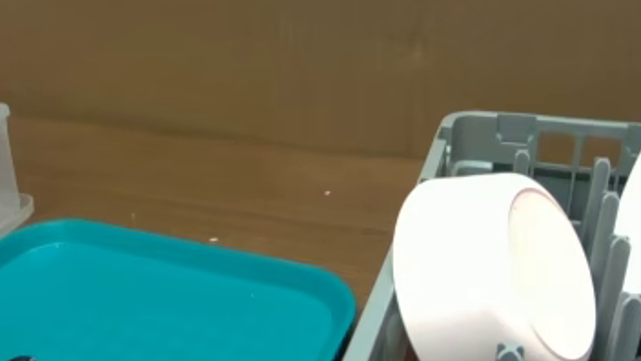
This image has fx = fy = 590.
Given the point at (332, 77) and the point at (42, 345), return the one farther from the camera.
point at (332, 77)

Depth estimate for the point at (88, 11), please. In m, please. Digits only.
0.712

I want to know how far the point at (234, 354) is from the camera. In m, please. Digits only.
0.369

